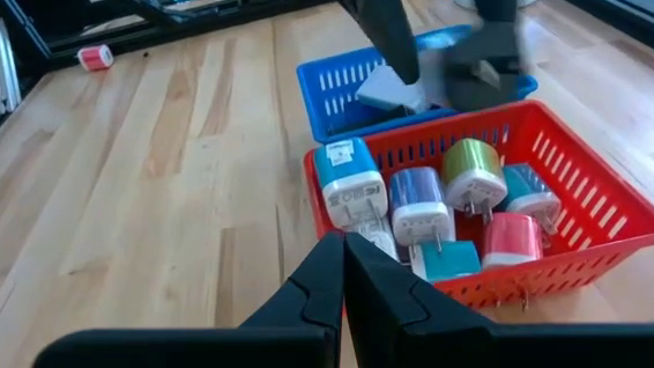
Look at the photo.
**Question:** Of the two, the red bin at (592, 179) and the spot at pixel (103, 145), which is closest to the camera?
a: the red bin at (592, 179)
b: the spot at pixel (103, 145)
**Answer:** a: the red bin at (592, 179)

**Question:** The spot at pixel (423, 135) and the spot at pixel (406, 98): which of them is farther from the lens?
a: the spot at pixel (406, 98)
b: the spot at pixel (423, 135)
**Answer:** a: the spot at pixel (406, 98)

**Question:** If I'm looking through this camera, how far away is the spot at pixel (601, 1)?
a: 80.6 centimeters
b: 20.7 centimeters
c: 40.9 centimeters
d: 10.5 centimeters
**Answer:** c: 40.9 centimeters

